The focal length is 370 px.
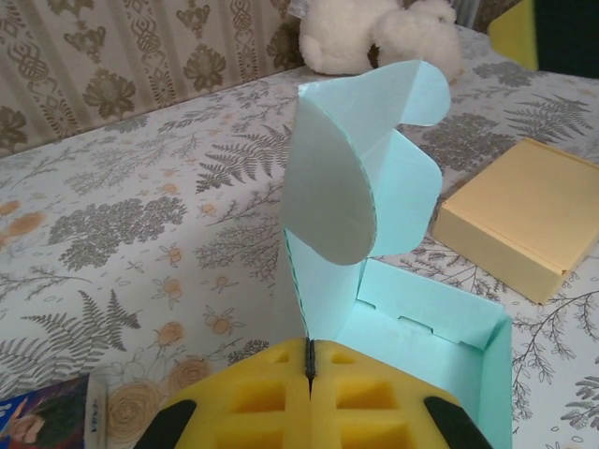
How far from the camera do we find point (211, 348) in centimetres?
26.8

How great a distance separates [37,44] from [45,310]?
329mm

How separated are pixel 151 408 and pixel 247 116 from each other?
372mm

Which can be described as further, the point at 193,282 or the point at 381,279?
the point at 193,282

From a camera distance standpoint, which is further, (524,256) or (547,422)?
(524,256)

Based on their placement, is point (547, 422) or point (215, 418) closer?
point (215, 418)

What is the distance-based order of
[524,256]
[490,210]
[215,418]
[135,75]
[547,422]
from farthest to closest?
1. [135,75]
2. [490,210]
3. [524,256]
4. [547,422]
5. [215,418]

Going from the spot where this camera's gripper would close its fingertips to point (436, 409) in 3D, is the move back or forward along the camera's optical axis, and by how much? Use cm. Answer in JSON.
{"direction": "back", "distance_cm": 3.4}

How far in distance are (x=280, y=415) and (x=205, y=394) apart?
15mm

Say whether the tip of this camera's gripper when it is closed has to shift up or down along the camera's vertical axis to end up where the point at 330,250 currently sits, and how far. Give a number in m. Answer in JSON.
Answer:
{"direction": "up", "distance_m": 0.028}

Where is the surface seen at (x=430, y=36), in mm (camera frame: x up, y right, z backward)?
(242, 165, -465)

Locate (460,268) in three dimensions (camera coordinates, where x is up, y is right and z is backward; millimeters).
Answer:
(-38, 136, -313)

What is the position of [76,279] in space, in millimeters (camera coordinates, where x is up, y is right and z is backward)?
(-47, -197, -314)

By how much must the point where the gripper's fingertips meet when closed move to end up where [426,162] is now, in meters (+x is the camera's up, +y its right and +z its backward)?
(0.071, 0.071, -0.120)

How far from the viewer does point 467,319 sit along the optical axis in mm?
249

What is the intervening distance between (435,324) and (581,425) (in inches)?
4.02

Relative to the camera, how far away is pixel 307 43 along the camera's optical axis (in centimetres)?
51.3

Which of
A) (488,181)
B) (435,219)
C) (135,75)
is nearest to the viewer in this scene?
(488,181)

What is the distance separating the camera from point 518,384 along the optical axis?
24.4cm

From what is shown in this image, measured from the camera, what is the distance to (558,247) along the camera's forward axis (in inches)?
10.77

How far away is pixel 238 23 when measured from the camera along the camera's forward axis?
1.770 feet

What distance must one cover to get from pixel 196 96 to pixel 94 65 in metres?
0.145

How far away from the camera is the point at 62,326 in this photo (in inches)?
11.12

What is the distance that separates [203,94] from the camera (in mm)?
576

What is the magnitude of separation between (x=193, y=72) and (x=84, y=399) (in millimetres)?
470

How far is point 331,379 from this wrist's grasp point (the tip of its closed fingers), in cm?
2.4

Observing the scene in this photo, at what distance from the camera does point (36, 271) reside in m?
0.320
